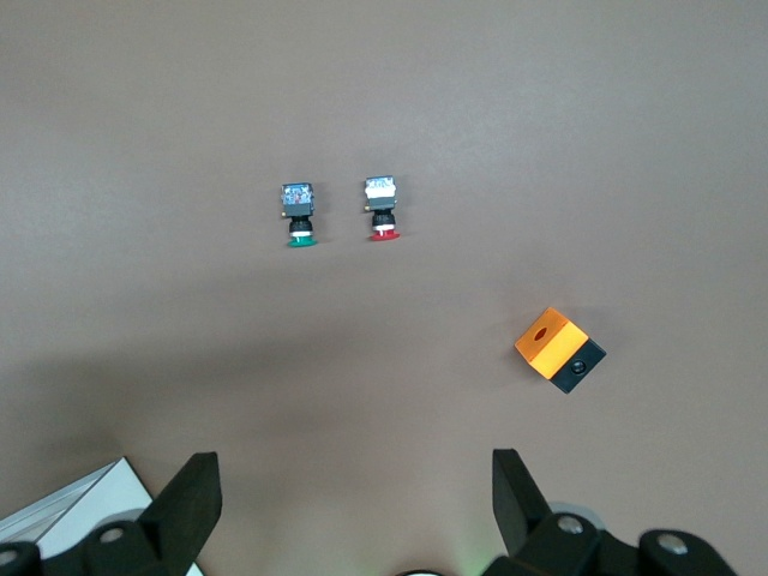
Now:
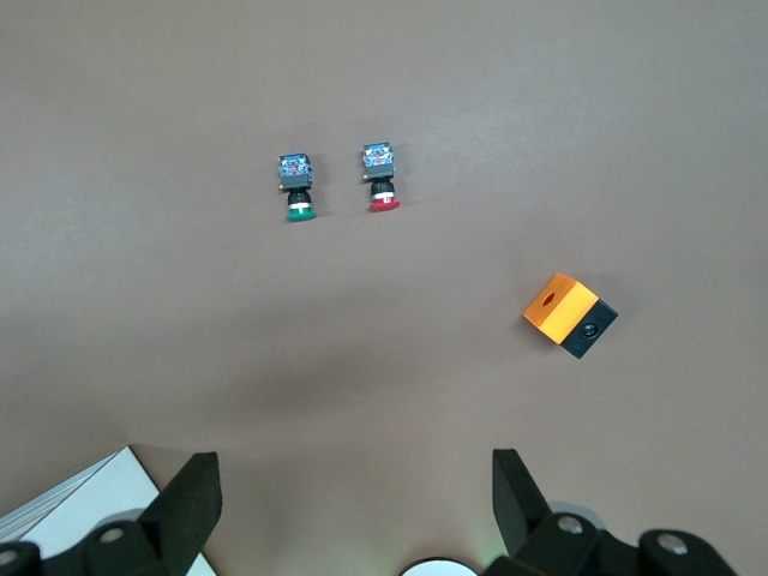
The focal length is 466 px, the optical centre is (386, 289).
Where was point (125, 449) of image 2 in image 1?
[121, 460]
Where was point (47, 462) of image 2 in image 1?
[44, 469]
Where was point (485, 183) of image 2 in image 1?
[484, 217]
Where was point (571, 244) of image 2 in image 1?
[565, 279]
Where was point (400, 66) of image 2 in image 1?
[405, 99]
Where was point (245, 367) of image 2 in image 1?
[242, 385]
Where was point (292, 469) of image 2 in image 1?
[285, 483]
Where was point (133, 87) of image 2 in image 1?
[138, 107]
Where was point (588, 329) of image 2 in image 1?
[577, 366]
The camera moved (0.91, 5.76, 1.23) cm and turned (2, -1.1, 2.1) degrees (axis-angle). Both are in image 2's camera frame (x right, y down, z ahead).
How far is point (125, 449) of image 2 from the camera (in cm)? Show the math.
Same point in image 1: (121, 460)
Lens distortion: small
With the camera's turn undone = (121, 460) rotated by (-2, 1.1, -2.1) degrees = (136, 486)
Shift in y = 486 - 449 = 37 px
Pixels from centre = 486 - 289 = 197 px
Depth = (focal length * move down - pixels from centre * move ahead) / shift = (466 * 5.76 - 197 * 1.23) / 37 = (2684.16 - 242.31) / 37 = 2441.85 / 37 = 66.0 cm
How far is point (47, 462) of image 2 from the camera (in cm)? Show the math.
Same point in image 1: (44, 469)
Lens distortion: small
With the camera's turn undone = (44, 469) rotated by (-2, 1.1, -2.1) degrees = (60, 498)
Shift in y = 498 - 462 = 36 px
Pixels from centre = 498 - 289 = 209 px
Depth = (focal length * move down - pixels from centre * move ahead) / shift = (466 * 5.76 - 209 * 1.23) / 36 = (2684.16 - 257.07) / 36 = 2427.09 / 36 = 67.4 cm
